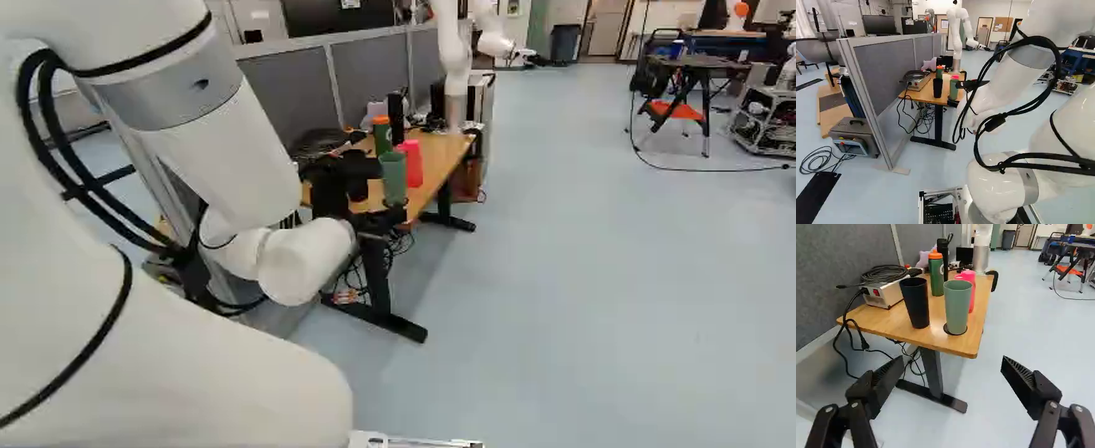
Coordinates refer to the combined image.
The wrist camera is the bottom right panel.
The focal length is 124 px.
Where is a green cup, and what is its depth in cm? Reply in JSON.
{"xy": [957, 306], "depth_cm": 36.9}
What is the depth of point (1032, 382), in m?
0.123
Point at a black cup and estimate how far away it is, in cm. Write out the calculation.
Location: (915, 302)
Opposite edges: (912, 277), (921, 328)
Size in the image = √((921 − 912)² + (328 − 277)²) = 52 px
Real size ≈ 18.3 cm
Depth = focal length × real size ÷ size in the image = 124 × 18.3 ÷ 52 = 43.6 cm
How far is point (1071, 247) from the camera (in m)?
2.265
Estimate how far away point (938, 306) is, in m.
0.617
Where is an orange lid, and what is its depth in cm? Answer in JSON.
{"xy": [935, 255], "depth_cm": 57.9}
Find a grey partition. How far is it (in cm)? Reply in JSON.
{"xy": [845, 258], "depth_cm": 54.0}
